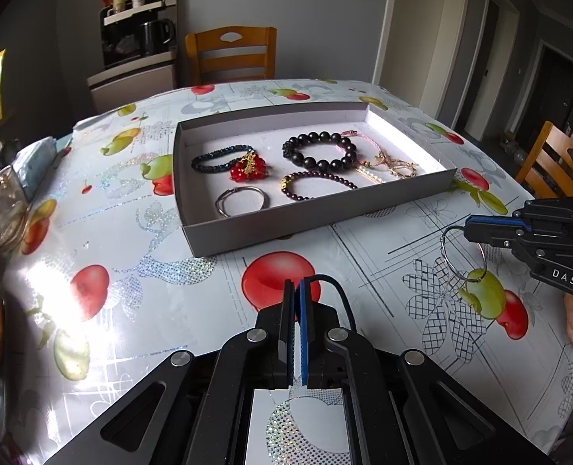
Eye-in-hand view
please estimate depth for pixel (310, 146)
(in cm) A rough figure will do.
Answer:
Close to 30cm.
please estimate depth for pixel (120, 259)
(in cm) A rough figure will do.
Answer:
Close to 18cm.
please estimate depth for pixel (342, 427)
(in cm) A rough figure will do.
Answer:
Close to 11cm.
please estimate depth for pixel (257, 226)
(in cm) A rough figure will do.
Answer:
Close to 18cm.
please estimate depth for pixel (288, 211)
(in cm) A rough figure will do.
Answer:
Close to 18cm.
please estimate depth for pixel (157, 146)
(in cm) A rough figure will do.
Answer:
Close to 30cm.
